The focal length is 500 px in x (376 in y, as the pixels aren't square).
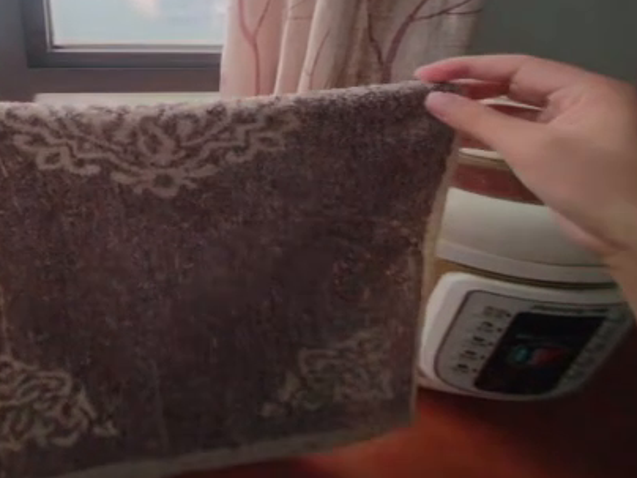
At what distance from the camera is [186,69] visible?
0.685 meters

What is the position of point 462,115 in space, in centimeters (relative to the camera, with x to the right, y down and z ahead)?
(7.1, -8.0, 26.8)

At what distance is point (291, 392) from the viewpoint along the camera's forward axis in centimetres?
41.6

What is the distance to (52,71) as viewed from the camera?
0.628 m

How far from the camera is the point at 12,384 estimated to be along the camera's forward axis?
13.68 inches

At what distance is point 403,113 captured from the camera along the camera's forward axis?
0.279 meters

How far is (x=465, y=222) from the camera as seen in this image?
0.373m

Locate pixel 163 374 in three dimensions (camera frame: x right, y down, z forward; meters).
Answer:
(-0.107, 0.120, 0.385)

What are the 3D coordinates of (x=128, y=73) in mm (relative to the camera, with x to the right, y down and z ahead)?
(-267, -308, 666)

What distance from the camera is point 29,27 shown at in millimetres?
548

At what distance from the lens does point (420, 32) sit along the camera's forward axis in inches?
22.84

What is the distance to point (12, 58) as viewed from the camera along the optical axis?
0.568m
